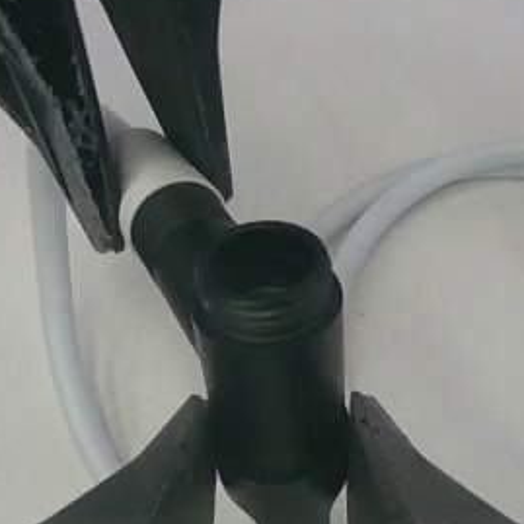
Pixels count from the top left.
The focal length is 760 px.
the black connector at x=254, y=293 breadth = 2.5 cm
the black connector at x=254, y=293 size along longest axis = 7.1 cm
